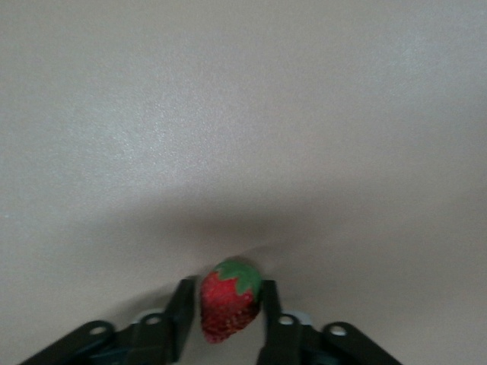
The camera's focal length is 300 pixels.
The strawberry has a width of 1.1 in.
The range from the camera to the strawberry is 5.3 in.
